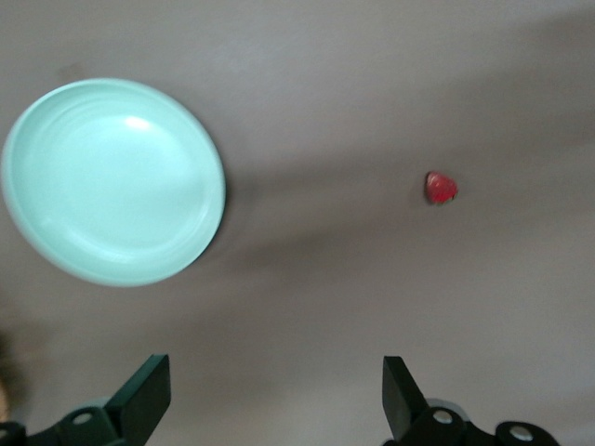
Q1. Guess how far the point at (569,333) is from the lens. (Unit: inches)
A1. 18.6 in.

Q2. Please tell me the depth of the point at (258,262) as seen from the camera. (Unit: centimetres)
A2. 40.5 cm.

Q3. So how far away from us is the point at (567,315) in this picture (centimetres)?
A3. 46.6 cm.

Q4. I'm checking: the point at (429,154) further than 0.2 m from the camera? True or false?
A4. True.

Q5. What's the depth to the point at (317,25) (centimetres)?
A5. 34.4 cm.

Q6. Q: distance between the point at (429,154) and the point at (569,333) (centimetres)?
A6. 31.9 cm.

